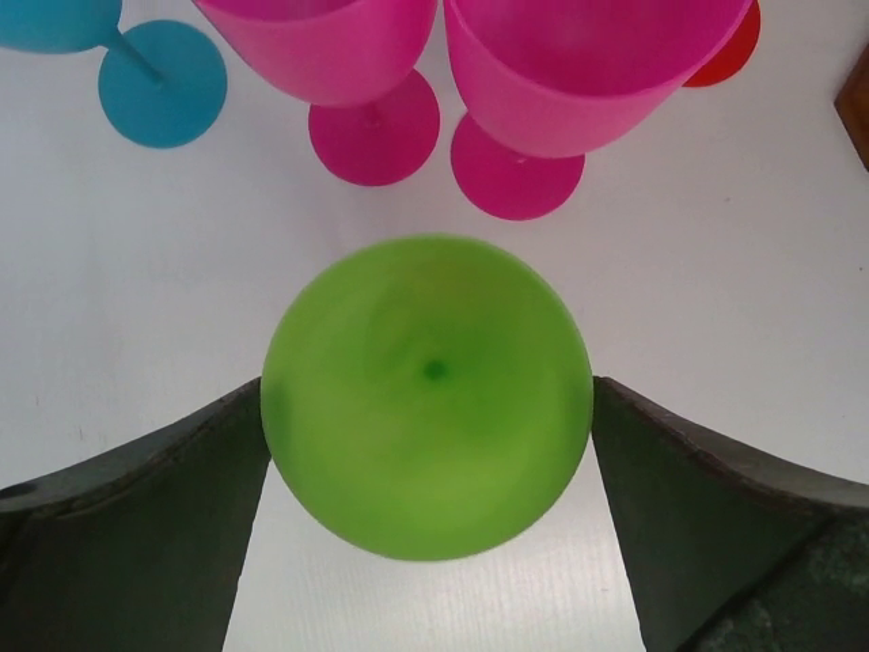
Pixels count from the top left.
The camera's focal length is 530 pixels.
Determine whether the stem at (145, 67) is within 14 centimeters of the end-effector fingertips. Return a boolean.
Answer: False
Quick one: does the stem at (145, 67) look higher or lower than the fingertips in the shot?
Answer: Higher
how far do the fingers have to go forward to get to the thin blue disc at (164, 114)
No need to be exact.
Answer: Around 8 inches
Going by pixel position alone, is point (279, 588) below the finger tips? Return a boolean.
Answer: True
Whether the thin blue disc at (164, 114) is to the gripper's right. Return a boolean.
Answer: False
